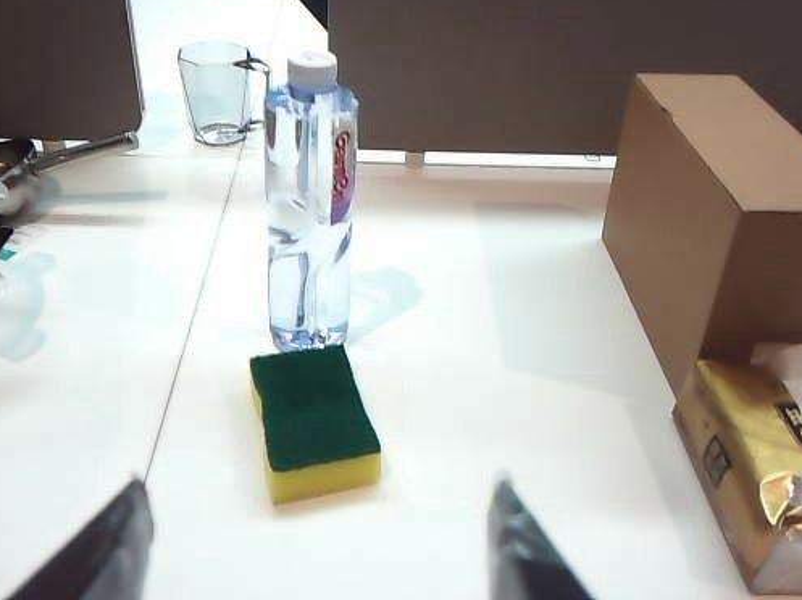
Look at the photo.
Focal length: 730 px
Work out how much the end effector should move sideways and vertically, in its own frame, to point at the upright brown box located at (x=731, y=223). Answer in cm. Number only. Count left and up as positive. [-22.0, -14.8]
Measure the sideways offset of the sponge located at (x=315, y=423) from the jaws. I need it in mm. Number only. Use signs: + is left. +42
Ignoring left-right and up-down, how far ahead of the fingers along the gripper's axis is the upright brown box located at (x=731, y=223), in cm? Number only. 33.8
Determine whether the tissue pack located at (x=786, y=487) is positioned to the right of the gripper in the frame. yes
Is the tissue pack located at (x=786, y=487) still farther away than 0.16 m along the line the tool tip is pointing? yes
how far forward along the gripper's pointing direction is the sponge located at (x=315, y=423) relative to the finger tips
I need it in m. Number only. 0.283
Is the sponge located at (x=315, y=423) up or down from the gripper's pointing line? down
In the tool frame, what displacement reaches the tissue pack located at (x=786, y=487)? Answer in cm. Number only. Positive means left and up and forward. [-22.8, -25.3, +22.3]
